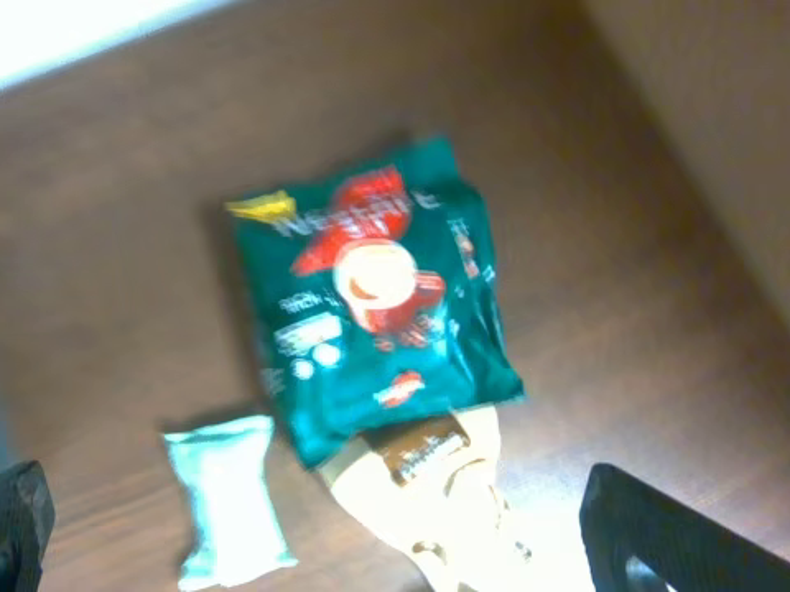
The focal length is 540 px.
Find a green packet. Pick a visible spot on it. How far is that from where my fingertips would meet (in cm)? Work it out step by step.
Where the fingertips would meet: at (316, 490), depth ≈ 9.5 cm
Green packet: at (364, 244), depth ≈ 40.2 cm
Forward = object depth - fingertip depth = 40.2 - 9.5 = 30.7 cm
Right of the fingertips ≈ 3.5 cm
Down from the fingertips ≈ -7.3 cm
Straight-line distance = sqrt(forward^2 + right^2 + down^2) = sqrt(30.7^2 + 3.5^2 + (-7.3)^2) = 31.7 cm
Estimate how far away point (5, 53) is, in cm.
49.1
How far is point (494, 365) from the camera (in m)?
0.414
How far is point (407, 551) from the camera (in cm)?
42.5
